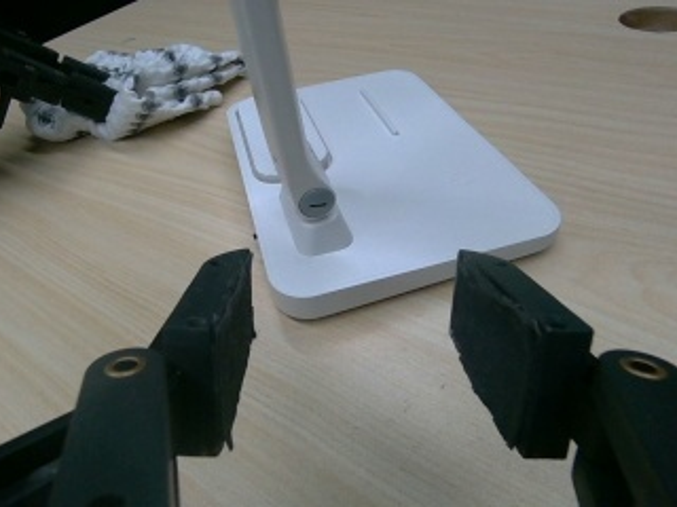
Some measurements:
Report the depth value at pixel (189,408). Estimated at 2.8 in.
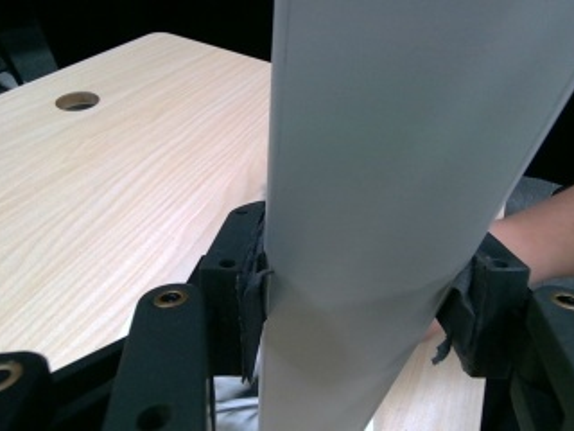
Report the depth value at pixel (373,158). Estimated at 2.5 in.
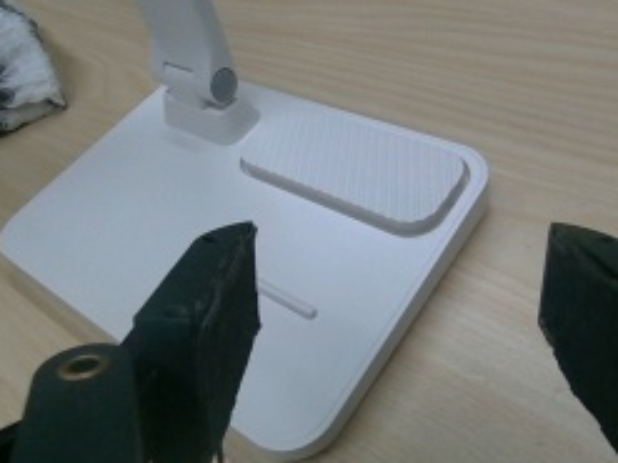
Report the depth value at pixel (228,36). Estimated at 12.7 in.
